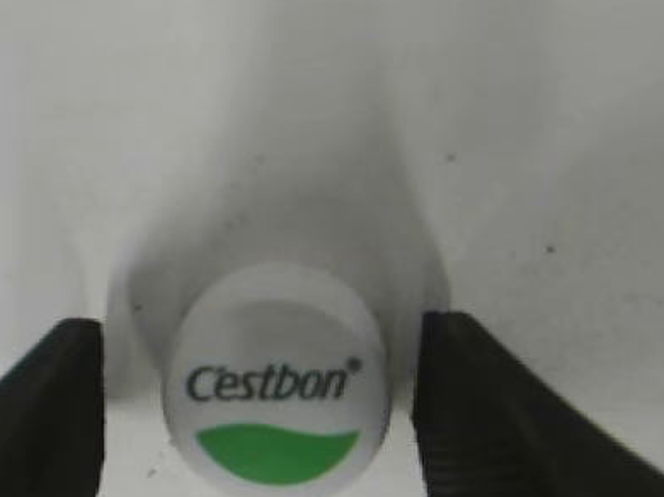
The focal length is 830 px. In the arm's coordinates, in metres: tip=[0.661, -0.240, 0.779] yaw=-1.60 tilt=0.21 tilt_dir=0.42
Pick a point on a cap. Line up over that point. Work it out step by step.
Cap: at (271, 404)
Going straight down, the gripper lands at: (267, 376)
Offset right in the image ≈ 0.003 m
Offset up in the image ≈ 0.006 m, ignoring height (the point only appears below the landing spot because of the viewpoint)
Image right, in the arm's axes = (cos(yaw), sin(yaw)) = (cos(-1.60), sin(-1.60)) = (-0.029, -1.000)
Image up, in the arm's axes = (-sin(yaw), cos(yaw)) = (1.000, -0.029)
Move = offset right × image right + offset up × image up = 0.003 × (-0.029, -1.000) + 0.006 × (1.000, -0.029) = (0.006, -0.003) m
New position = tip + move = (0.661, -0.240) + (0.006, -0.003) = (0.667, -0.243) m
Length of the move = √(0.006² + (-0.003)²) = 0.007 m
Lined up before moving (within 0.02 m)? 0.007 < 0.02, so yes
